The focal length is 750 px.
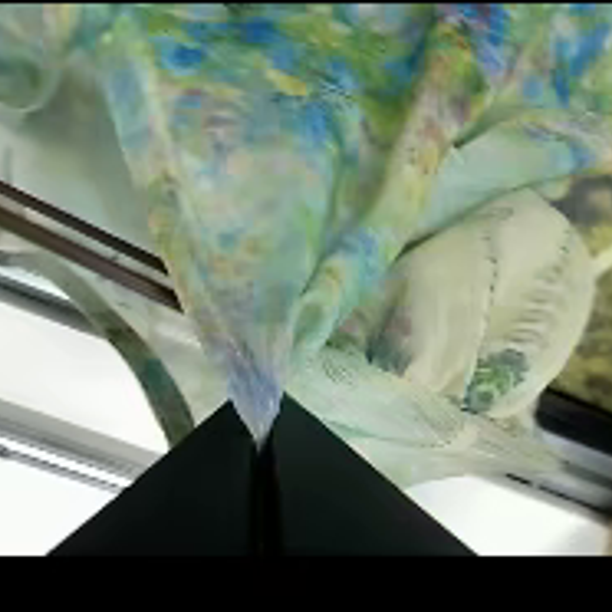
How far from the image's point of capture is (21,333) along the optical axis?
1.464 feet

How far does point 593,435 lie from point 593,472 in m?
0.03

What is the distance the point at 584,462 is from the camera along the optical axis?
510 mm

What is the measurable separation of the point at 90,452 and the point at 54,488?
0.04 meters

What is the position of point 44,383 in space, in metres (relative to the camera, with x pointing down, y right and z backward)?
(0.048, -0.162, -0.456)

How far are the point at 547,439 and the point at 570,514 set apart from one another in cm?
6.1

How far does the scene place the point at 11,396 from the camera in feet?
1.50

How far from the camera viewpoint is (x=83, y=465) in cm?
47.6

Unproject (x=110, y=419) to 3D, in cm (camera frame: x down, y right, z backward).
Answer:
(7.2, -12.4, -46.8)

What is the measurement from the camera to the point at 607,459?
1.676ft

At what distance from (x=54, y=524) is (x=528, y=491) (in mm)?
316

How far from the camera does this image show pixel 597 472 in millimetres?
513

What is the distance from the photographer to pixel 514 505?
0.51m

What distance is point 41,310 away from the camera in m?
0.44

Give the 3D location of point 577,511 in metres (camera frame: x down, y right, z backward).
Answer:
(0.139, 0.182, -0.520)

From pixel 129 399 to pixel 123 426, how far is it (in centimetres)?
2.0

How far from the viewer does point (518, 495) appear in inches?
20.11
